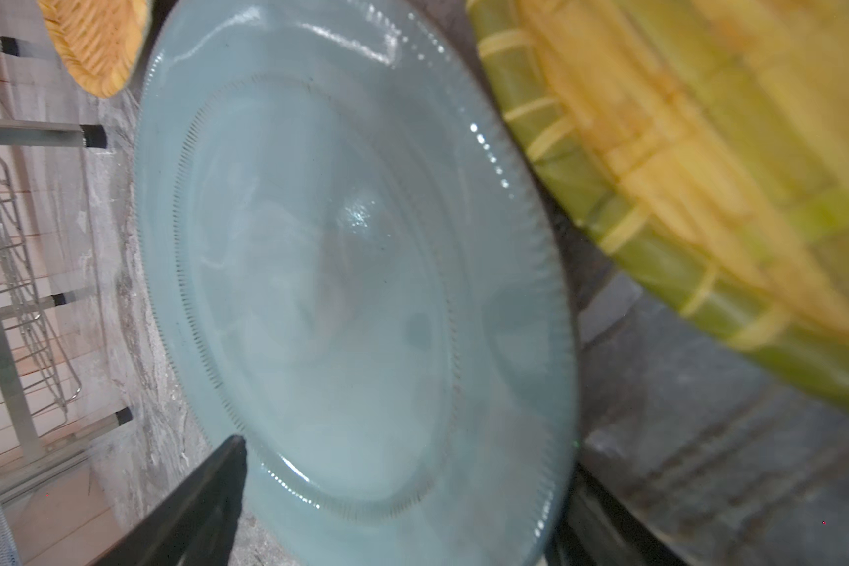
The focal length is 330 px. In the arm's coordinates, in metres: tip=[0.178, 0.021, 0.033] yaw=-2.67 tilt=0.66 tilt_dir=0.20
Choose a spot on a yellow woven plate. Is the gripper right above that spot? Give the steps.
Yellow woven plate: at (692, 92)
Spot straight below the gripper: (423, 421)
Error right in the image: about 0.049 m
Error up in the image: about 0.086 m
Image right, in the arm's axes = (cos(yaw), sin(yaw)) = (cos(-2.67), sin(-2.67)) = (-0.891, -0.454)
Image up, in the arm's axes = (-sin(yaw), cos(yaw)) = (0.454, -0.891)
Move = error right * image right + error up * image up = 0.049 * (-0.891, -0.454) + 0.086 * (0.454, -0.891) = (-0.005, -0.099) m
Goal = tip + move = (0.178, 0.021) + (-0.005, -0.099) = (0.173, -0.078) m
Distance to move = sqrt((-0.005)^2 + (-0.099)^2) = 0.099 m
Lined up (within 0.02 m)? 0.099 >= 0.02, so no
